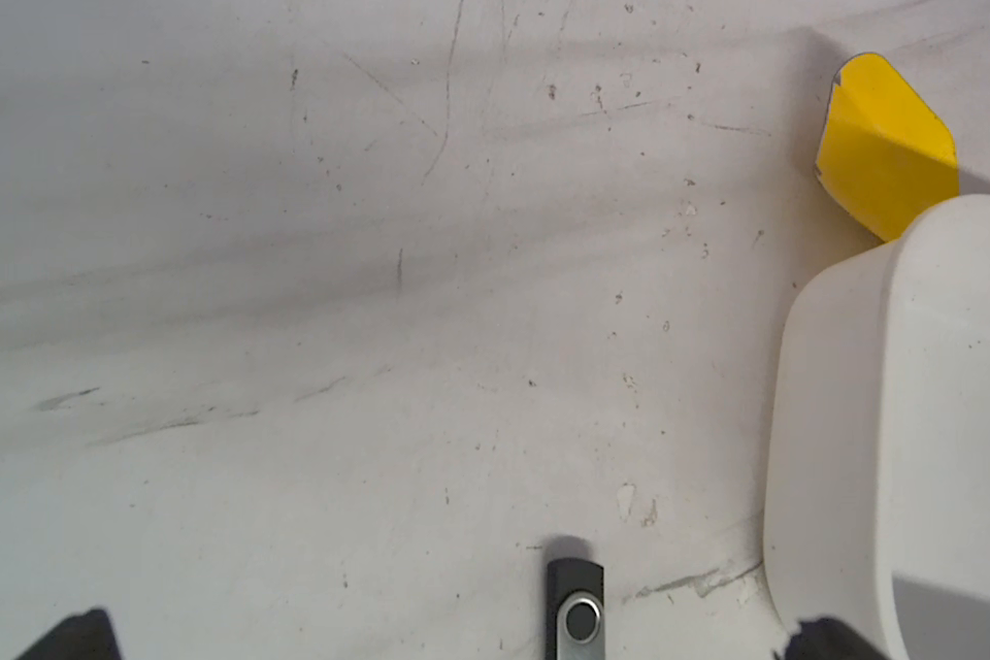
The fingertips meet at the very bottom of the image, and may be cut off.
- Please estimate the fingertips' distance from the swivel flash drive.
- 0.142 metres
